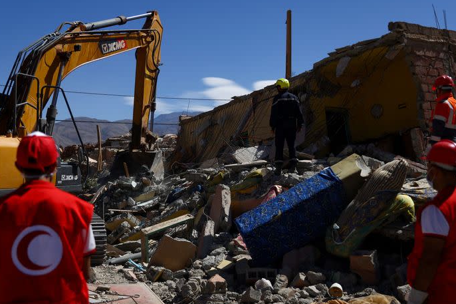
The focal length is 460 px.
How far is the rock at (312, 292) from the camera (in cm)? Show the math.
Endpoints: (304, 288), (320, 293)
True span ~ 19.0 cm
Span in pixels = sqrt((320 - 304)**2 + (293 - 288)**2) = 17 px
Distance from the camera = focal length * true span / span in pixels = 460 * 19.0 / 17 = 514.1 cm
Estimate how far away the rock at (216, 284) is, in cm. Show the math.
Endpoints: (205, 284), (227, 284)
True span ~ 24.8 cm
Span in pixels = 227 - 205 = 22 px
Distance from the camera = focal length * true span / span in pixels = 460 * 24.8 / 22 = 518.5 cm
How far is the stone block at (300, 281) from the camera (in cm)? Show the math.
Endpoints: (290, 283), (309, 283)
True span ~ 21.2 cm
Span in pixels = 309 - 290 = 19 px
Distance from the camera = focal length * true span / span in pixels = 460 * 21.2 / 19 = 513.3 cm
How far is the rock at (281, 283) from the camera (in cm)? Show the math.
Endpoints: (277, 274), (277, 291)
True span ~ 18.9 cm
Span in pixels = 291 - 274 = 17 px
Distance from the camera = focal length * true span / span in pixels = 460 * 18.9 / 17 = 511.4 cm
